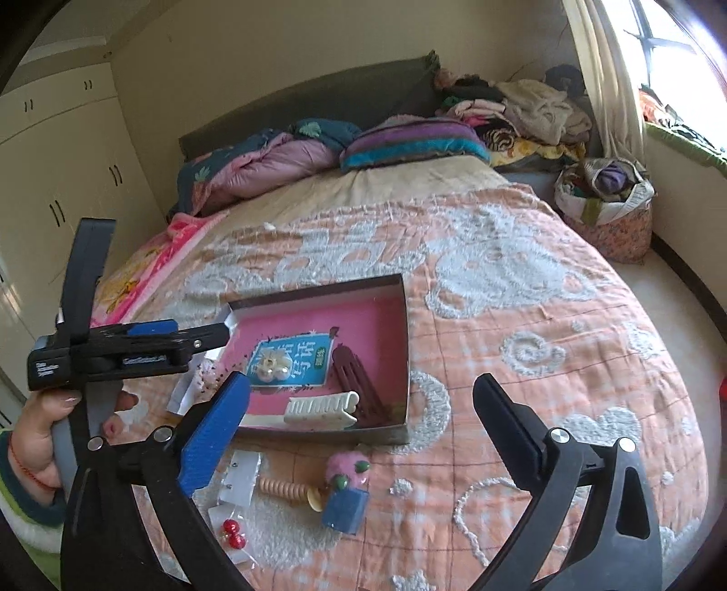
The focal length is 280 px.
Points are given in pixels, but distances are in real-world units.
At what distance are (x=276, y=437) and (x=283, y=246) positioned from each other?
490mm

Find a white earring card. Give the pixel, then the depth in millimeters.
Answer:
(241, 483), 214 millimeters

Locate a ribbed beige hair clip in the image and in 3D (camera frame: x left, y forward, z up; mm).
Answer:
(284,490), at (72, 211, -181)

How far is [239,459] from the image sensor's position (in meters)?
0.24

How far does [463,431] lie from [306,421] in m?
0.15

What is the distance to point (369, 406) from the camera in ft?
0.88

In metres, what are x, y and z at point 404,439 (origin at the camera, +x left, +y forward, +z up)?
(-0.039, 0.227, -0.127)

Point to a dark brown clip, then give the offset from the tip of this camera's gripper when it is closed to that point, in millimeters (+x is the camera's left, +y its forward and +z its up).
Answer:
(359, 382), offset (3, 160, -53)

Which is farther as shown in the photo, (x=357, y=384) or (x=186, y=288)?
(x=186, y=288)

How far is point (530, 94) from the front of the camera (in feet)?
3.46

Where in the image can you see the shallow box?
(405,346)

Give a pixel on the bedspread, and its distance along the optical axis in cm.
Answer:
(523,291), 34.2 cm

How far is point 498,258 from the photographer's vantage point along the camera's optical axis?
0.42 meters

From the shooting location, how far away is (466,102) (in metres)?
1.19

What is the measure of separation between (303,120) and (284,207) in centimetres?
60.2

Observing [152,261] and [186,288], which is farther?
[152,261]

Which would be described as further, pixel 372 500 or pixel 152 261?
pixel 152 261

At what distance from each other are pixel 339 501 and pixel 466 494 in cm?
10.7

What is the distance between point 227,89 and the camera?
1634mm

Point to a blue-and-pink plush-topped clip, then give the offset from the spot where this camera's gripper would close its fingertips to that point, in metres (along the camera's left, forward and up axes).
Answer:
(348,493), offset (0.012, 0.060, -0.124)

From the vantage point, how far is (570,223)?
106.7 cm

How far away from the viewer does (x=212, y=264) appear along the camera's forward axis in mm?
691

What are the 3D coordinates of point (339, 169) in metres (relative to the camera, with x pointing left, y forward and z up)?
(0.107, 1.260, 0.630)
